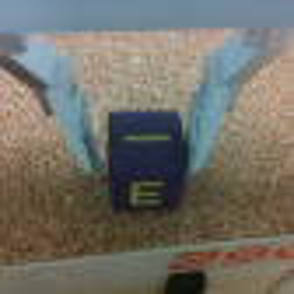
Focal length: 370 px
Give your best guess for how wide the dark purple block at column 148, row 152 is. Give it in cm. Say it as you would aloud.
Three centimetres
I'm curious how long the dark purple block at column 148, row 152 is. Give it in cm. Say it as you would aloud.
Five centimetres
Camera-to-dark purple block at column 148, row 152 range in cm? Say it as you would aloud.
Seventeen centimetres
